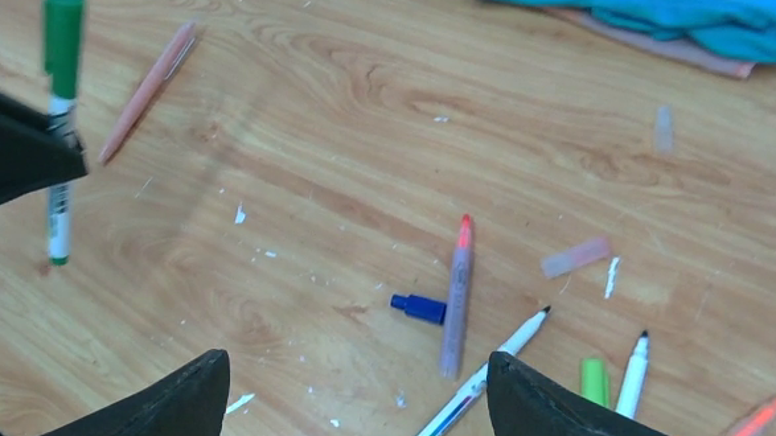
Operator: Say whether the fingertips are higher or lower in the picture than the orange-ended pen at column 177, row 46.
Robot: The fingertips are lower in the picture.
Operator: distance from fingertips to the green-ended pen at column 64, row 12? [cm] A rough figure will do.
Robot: Distance is 17 centimeters.
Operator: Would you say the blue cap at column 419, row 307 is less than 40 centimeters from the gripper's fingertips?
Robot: yes
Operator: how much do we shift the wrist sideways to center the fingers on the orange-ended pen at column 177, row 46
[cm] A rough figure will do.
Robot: 15 centimeters left, more or less.
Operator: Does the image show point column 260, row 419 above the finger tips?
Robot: No.
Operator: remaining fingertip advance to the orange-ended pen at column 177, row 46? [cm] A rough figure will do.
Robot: I'd say 35 centimeters.
